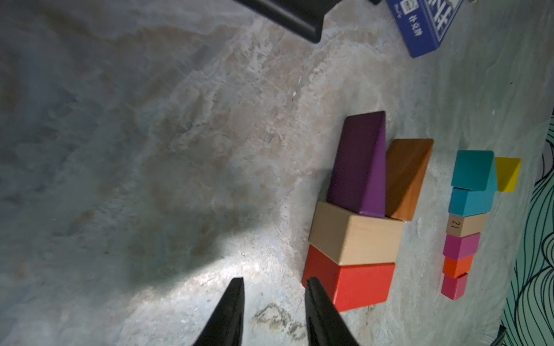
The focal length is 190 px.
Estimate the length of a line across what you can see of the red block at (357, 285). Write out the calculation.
Real size ≈ 6.3 cm
Edge pixels: (303, 274), (388, 292)
Size in the image = sqrt((388 - 303)^2 + (292 - 274)^2) = 87 px
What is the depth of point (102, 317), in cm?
8.7
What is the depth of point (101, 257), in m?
0.084
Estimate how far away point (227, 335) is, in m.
0.064
